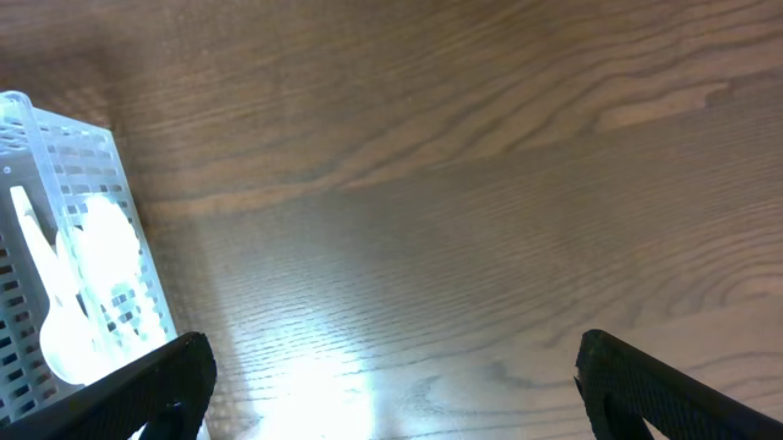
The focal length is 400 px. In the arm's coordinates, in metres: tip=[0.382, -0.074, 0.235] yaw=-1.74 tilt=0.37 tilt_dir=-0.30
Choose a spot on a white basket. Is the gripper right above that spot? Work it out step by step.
White basket: at (50, 159)
Spot straight below the gripper: (375, 240)
Error right in the image ≈ -0.203 m
Error up in the image ≈ 0.062 m
Image right, in the arm's axes = (cos(yaw), sin(yaw)) = (cos(-1.74), sin(-1.74)) = (-0.168, -0.986)
Image up, in the arm's axes = (-sin(yaw), cos(yaw)) = (0.986, -0.168)
Move = error right * image right + error up * image up = -0.203 * (-0.168, -0.986) + 0.062 * (0.986, -0.168) = (0.095, 0.190) m
Goal = tip + move = (0.382, -0.074) + (0.095, 0.190) = (0.477, 0.116) m
Length of the move = sqrt(0.095^2 + 0.190^2) = 0.212 m
Lined up (within 0.02 m)? 0.212 >= 0.02, so no
